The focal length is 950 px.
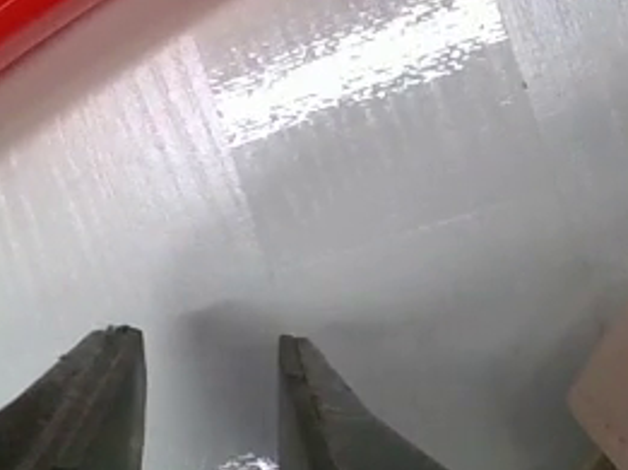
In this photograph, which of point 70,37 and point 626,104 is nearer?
point 626,104

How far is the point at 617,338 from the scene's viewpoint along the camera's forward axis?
0.143 metres

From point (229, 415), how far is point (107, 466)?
6.0 centimetres

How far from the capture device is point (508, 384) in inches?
6.10

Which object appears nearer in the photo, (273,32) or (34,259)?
(273,32)

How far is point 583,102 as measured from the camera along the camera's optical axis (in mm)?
146

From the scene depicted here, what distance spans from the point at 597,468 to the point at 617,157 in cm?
4.7

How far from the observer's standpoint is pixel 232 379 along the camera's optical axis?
16.9 cm

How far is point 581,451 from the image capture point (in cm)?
15.3

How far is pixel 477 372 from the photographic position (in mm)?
156

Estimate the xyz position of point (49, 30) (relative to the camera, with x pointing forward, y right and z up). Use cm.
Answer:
(13.8, -4.0, 3.0)

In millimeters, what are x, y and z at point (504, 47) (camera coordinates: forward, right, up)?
(148, 29, 29)

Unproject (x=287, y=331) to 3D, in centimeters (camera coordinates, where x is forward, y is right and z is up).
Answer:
(16.5, -0.5, -1.7)

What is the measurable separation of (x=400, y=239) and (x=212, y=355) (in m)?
0.041

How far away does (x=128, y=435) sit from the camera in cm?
13.2

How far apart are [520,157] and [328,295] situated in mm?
39

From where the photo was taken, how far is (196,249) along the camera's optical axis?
16.8cm

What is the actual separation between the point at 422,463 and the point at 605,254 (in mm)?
68

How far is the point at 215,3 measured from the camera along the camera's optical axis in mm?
160

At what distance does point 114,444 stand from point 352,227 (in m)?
0.058
